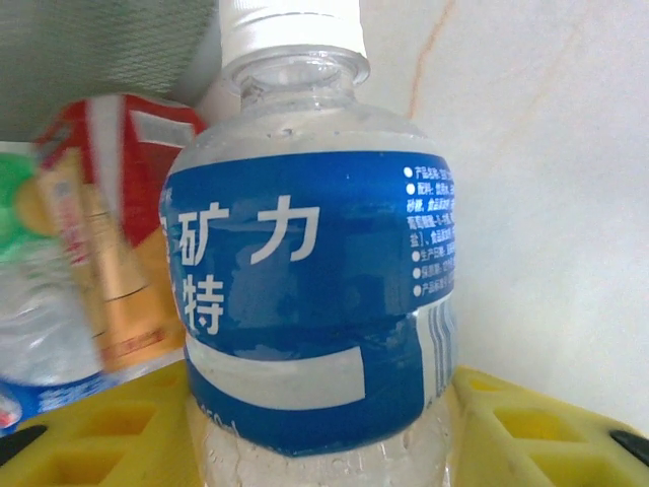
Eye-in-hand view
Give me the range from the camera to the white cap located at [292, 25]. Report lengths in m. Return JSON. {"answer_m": 0.071}
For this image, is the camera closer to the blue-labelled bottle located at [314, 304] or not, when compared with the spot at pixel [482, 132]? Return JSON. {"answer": true}
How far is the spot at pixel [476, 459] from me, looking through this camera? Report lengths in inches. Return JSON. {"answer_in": 2.4}
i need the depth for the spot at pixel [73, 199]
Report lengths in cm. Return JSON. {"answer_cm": 13.1}
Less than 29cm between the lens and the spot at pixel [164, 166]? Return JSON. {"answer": true}
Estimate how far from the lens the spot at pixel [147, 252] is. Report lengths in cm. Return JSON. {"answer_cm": 12.9}
